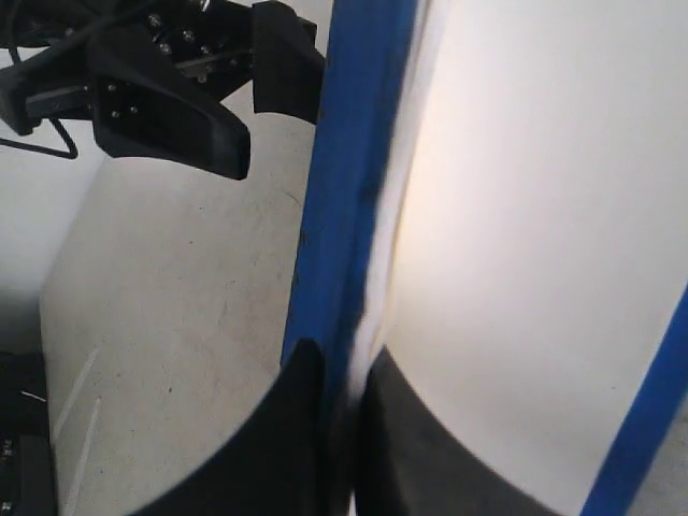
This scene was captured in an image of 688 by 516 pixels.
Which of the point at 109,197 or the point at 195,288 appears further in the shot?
the point at 109,197

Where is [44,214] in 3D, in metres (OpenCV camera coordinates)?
(-0.477, -0.036, 0.857)

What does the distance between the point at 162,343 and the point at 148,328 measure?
4.2cm

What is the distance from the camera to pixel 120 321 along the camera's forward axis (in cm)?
51.6

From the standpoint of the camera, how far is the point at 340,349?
96 millimetres

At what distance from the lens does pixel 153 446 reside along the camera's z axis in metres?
0.364

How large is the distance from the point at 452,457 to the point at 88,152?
90.1 centimetres

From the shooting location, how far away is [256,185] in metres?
0.393

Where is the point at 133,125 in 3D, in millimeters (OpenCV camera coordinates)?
(-90, -48, 229)

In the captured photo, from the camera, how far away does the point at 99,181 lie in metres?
0.849

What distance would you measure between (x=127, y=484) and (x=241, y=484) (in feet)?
1.206

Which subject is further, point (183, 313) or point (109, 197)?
point (109, 197)

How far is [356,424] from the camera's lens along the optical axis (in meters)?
0.087

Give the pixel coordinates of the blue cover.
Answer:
(349, 161)

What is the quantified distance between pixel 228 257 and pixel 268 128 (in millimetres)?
107

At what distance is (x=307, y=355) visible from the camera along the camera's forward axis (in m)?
0.106

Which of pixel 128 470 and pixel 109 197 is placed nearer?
pixel 128 470

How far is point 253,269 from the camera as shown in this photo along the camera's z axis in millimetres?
349
